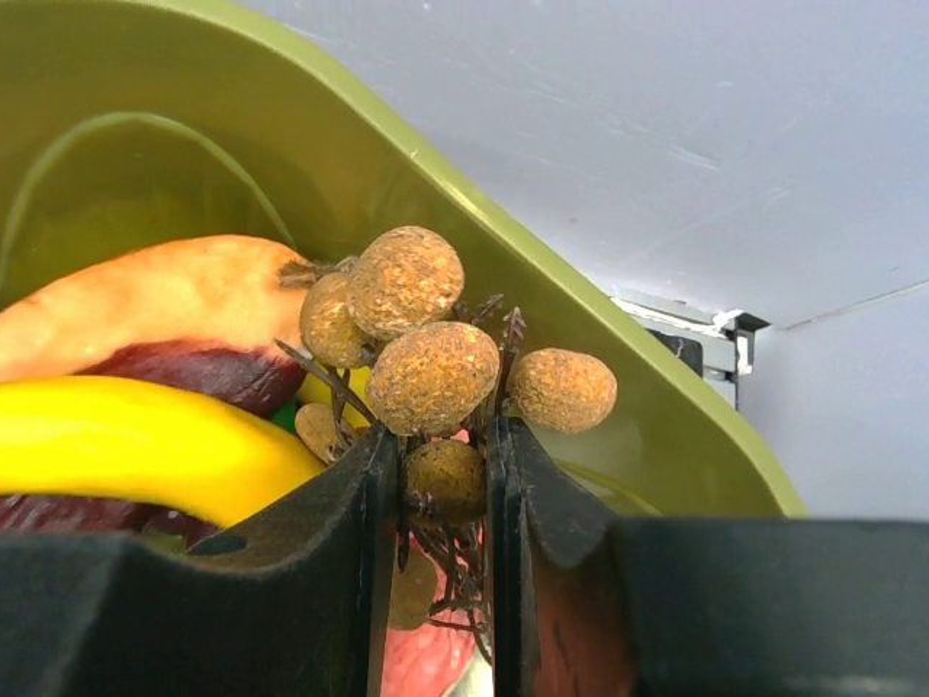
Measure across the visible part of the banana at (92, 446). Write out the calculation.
True span ≈ 3.1 cm
Edge pixels: (90, 495), (97, 376)
Apparent span = √((97 - 90)² + (495 - 376)²) = 119 px
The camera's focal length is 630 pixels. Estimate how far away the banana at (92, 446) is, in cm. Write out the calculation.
Depth = focal length · true span / apparent span = 630 · 3.1 / 119 = 16.4 cm
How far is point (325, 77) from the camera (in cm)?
14.9
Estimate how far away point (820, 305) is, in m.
0.383
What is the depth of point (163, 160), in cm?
18.7
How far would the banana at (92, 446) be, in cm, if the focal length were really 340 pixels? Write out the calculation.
Depth = focal length · true span / apparent span = 340 · 3.1 / 119 = 8.9 cm
